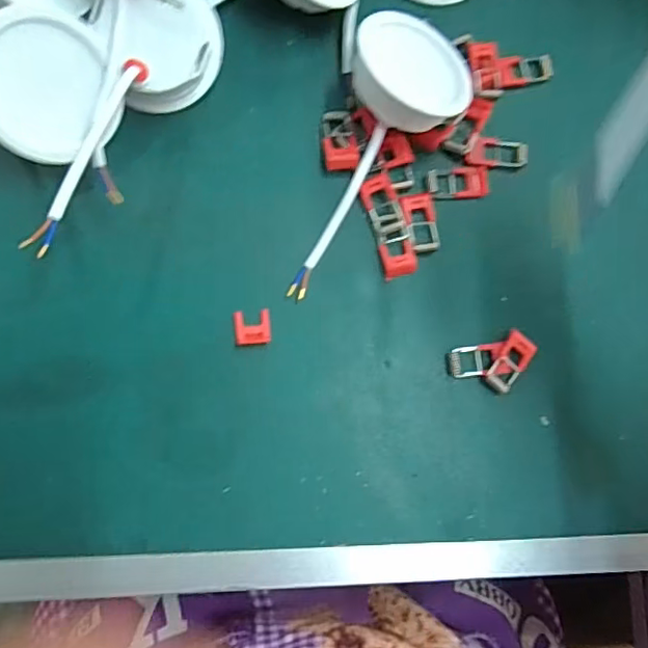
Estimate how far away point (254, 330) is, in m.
0.33
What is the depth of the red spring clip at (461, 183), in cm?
35.4
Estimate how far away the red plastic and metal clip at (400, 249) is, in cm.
34.4
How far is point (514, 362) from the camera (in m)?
0.34
